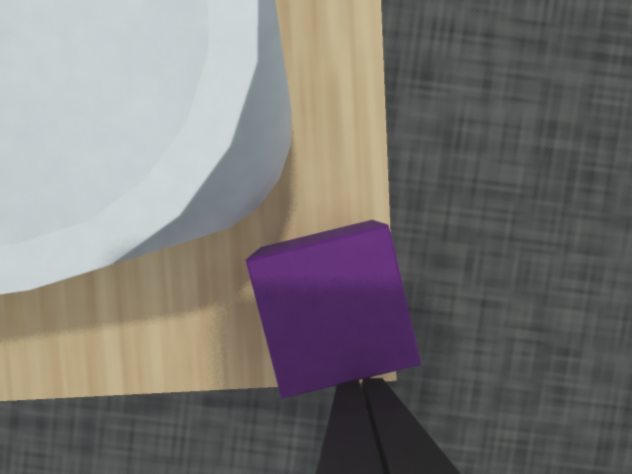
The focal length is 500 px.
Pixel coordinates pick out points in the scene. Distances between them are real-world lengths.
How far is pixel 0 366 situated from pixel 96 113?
0.085 meters

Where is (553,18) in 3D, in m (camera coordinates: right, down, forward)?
(0.071, -0.066, 0.149)

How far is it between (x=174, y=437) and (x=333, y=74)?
0.406ft

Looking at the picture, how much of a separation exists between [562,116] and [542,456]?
0.107m

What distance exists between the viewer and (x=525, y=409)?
15.8 centimetres

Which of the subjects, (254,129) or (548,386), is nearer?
(254,129)

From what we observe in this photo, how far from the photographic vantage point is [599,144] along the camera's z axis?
0.152m

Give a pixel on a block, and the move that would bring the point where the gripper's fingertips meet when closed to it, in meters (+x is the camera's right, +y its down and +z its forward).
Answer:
[333, 307], offset (-0.007, -0.027, -0.011)

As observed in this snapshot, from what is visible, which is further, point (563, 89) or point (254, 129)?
point (563, 89)

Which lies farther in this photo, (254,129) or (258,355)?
(258,355)

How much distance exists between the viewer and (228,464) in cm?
15.9

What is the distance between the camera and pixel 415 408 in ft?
0.517

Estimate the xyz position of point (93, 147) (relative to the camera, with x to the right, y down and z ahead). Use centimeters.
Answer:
(-6.6, -2.7, 14.8)

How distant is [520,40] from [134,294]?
14.1 cm

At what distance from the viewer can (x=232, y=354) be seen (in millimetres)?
155

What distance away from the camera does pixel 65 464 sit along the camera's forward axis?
0.159m

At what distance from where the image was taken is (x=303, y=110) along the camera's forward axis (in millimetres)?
150

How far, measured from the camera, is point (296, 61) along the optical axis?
5.87 inches
